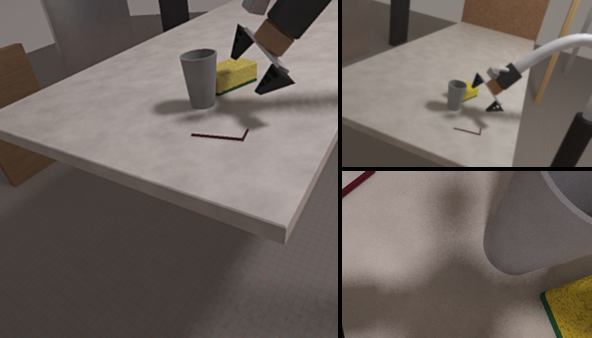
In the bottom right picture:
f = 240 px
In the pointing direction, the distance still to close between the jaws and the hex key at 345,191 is 0.085 m.
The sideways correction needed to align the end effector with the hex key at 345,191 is 0.088 m to the left.
